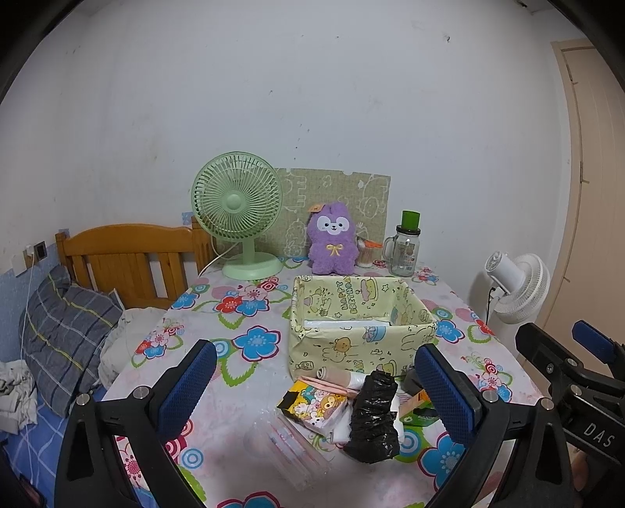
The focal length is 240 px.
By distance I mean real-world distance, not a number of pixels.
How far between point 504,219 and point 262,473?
111.7cm

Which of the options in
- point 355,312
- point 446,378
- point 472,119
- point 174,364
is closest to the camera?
point 446,378

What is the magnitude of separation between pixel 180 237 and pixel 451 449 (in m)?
0.881

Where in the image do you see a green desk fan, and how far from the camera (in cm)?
[238, 219], 52.1 cm

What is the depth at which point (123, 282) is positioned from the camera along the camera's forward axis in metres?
0.776

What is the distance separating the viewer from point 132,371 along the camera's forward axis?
0.283m

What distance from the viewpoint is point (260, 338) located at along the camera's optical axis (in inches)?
16.01

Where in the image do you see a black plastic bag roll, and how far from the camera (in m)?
[373,418], 0.217 m

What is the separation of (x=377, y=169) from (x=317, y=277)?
1.568 feet

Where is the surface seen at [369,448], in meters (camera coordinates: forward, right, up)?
(0.191, 0.055, -0.177)

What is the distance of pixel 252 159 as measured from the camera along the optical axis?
0.478m

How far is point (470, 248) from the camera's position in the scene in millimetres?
809

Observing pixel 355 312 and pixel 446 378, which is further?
pixel 355 312

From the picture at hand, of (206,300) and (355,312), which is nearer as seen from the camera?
(355,312)

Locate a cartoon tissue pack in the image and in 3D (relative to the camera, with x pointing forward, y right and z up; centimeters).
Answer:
(313, 405), at (25.0, -0.2, -15.4)

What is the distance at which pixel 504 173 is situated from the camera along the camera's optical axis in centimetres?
68.2

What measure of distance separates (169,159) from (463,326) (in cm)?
98.4

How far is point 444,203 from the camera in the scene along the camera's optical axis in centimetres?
74.0

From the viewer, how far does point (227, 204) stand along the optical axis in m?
0.494

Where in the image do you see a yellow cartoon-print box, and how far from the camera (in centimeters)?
(363, 344), 28.9 centimeters

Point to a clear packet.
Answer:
(289, 442)

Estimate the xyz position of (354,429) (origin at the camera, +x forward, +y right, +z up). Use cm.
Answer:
(21.7, 4.3, -16.8)

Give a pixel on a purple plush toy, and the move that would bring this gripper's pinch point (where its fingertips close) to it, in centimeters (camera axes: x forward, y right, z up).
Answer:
[332,242], offset (52.7, 4.8, 11.7)
